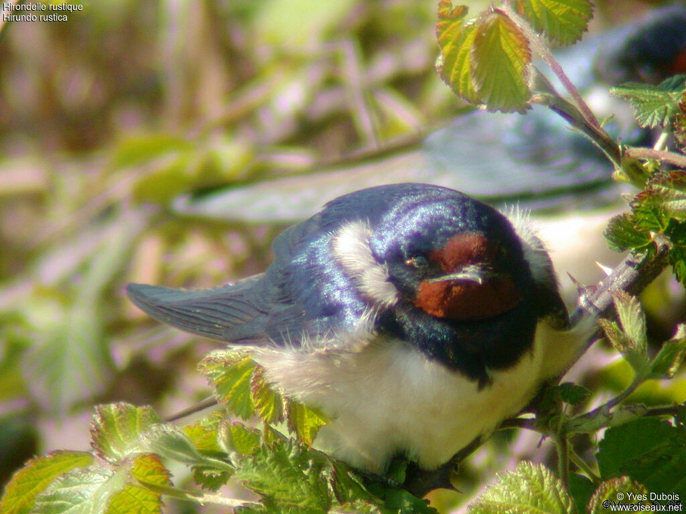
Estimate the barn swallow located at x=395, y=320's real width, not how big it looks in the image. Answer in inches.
2.4 inches

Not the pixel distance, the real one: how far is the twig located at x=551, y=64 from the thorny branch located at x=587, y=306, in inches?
2.2 inches

